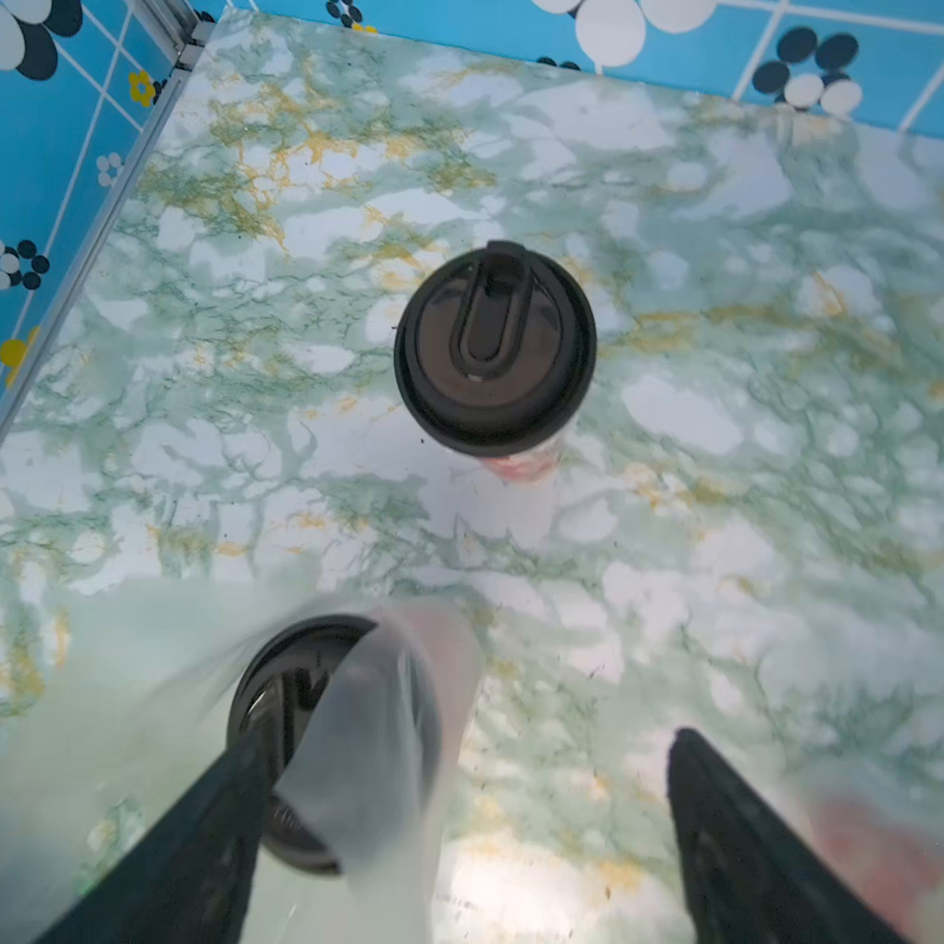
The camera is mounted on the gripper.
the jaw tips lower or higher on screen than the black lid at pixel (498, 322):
Lower.
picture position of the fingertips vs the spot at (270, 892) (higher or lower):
Higher.
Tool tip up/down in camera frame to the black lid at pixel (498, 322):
Up.
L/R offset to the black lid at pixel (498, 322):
17 mm to the right.
